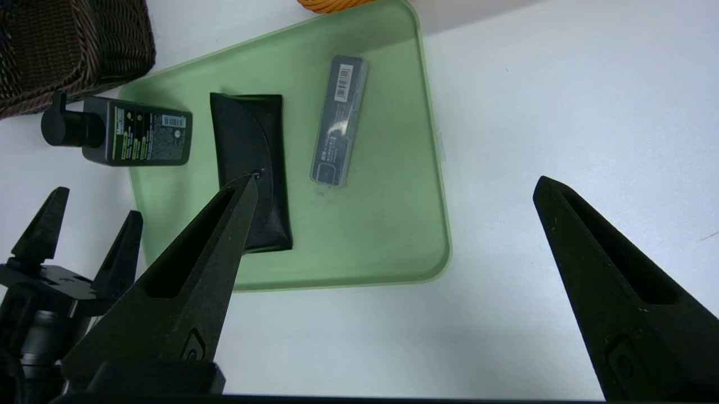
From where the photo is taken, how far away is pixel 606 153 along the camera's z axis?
0.29m

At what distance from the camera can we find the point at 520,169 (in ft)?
1.04

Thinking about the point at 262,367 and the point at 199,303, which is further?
the point at 262,367

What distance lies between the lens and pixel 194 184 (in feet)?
1.43

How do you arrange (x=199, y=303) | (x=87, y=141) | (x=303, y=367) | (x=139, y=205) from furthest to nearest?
(x=139, y=205), (x=303, y=367), (x=87, y=141), (x=199, y=303)

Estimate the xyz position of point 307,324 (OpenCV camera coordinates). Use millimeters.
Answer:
(-61, 134, 405)

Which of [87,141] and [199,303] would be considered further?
[87,141]

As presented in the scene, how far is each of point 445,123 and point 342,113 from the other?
9.7cm

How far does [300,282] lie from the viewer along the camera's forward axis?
401mm

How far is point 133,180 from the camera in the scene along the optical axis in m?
0.47

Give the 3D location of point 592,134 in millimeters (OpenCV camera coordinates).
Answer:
(189, -57, 297)

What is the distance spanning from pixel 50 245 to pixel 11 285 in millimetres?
62

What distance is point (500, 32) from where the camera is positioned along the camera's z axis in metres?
0.31

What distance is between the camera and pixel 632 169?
0.29m

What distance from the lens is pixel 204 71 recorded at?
417 millimetres

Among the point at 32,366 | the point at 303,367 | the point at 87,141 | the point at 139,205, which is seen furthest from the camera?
the point at 139,205

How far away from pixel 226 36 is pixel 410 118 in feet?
0.76

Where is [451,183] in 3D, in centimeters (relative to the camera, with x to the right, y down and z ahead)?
(8.2, -1.9, 33.8)

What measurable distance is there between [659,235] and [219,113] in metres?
0.41

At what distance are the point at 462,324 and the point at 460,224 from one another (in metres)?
0.10

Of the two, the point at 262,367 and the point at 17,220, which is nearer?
the point at 262,367

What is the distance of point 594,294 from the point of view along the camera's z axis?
0.278 ft

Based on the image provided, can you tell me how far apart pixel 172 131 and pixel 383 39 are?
0.25 meters
